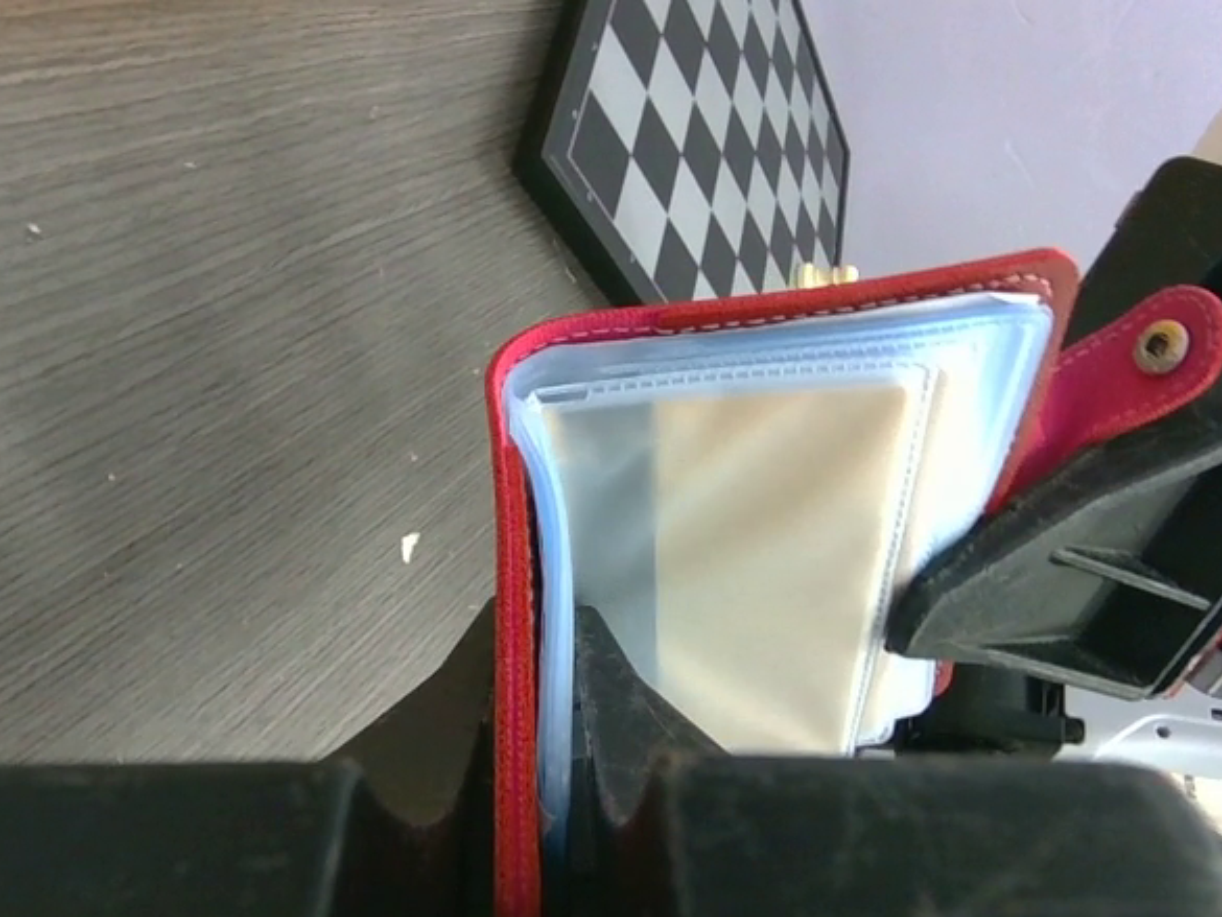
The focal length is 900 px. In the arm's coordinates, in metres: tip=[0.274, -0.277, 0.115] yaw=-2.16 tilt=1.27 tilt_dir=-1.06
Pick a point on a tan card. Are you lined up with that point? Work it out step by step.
Tan card: pixel (773, 565)
Spot straight below the gripper: (532, 614)
Gap right in the picture ≈ 0.006 m
Gap up in the picture ≈ 0.007 m
Picture right, in the arm's axes = (cos(yaw), sin(yaw)) = (cos(-2.16), sin(-2.16)) = (-0.556, -0.831)
Picture up, in the arm's axes = (-sin(yaw), cos(yaw)) = (0.831, -0.556)
Move = gap right · picture right + gap up · picture up = 0.006 · (-0.556, -0.831) + 0.007 · (0.831, -0.556) = (0.002, -0.009) m
New position = tip + move = (0.274, -0.277) + (0.002, -0.009) = (0.276, -0.286) m
Length of the move = √(0.002² + (-0.009)²) = 0.009 m
Lined up (within 0.02 m)? 0.009 < 0.02, so yes
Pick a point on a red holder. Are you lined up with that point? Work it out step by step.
Red holder: pixel (753, 397)
Spot straight below the gripper: (532, 614)
Gap right in the picture ≈ -0.016 m (measured parallel to the ground, though from here the point appears right of the landing spot)
Gap up in the picture ≈ 0.027 m
Picture right, in the arm's axes = (cos(yaw), sin(yaw)) = (cos(-2.16), sin(-2.16)) = (-0.556, -0.831)
Picture up, in the arm's axes = (-sin(yaw), cos(yaw)) = (0.831, -0.556)
Move = gap right · picture right + gap up · picture up = -0.016 · (-0.556, -0.831) + 0.027 · (0.831, -0.556) = (0.031, -0.002) m
New position = tip + move = (0.274, -0.277) + (0.031, -0.002) = (0.305, -0.279) m
Length of the move = √(0.031² + (-0.002)²) = 0.031 m
Lined up (within 0.02 m)? 0.031 ≥ 0.02, so no
